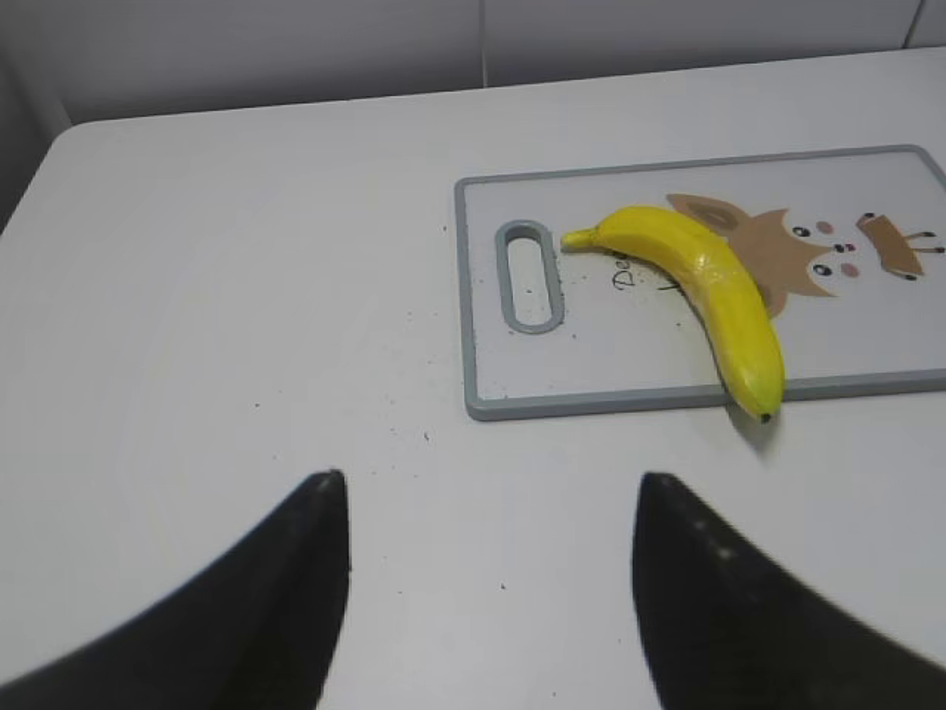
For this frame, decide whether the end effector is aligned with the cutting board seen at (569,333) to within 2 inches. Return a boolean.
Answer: False
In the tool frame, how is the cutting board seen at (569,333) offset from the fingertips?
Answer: 2.1 inches to the right, 3.5 inches down, 13.1 inches forward
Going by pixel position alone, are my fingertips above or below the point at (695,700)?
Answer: Above
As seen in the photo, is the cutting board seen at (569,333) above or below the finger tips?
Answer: Above
